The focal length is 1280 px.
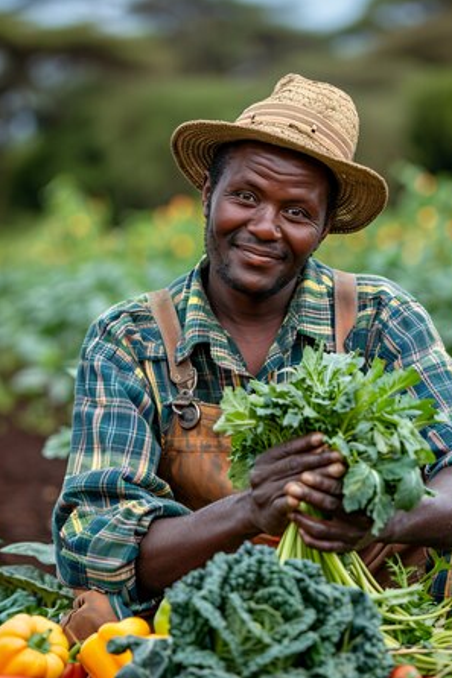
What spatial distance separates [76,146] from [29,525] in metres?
20.5

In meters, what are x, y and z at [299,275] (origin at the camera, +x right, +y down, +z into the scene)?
(0.19, -0.17, 3.39)

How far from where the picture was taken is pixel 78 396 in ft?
10.4

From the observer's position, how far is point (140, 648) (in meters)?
2.36

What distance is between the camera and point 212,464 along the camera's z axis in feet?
10.3

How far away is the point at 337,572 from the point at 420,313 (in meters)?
1.02

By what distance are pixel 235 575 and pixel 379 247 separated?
6166 millimetres

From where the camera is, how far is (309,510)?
252 cm

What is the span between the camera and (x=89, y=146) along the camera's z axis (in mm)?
26002

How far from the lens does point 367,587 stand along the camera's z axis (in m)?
2.64

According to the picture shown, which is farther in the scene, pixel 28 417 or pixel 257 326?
pixel 28 417

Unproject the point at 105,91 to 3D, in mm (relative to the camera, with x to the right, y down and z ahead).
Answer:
(-2743, -5645, 29363)

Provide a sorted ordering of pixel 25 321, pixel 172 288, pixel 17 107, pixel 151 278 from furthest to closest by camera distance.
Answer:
pixel 17 107, pixel 25 321, pixel 151 278, pixel 172 288

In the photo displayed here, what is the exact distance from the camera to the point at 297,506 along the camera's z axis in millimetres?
2508

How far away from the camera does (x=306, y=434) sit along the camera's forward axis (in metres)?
2.55

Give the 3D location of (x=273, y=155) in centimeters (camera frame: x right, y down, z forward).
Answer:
(12, -45, 318)

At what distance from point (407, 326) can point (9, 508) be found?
155 inches

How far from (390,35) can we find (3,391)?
22.8m

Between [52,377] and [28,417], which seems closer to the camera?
[52,377]

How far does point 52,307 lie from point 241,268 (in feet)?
17.4

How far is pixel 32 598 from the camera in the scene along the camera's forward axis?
3.50m

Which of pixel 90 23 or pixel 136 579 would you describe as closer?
pixel 136 579

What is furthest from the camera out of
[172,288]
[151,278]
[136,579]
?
[151,278]
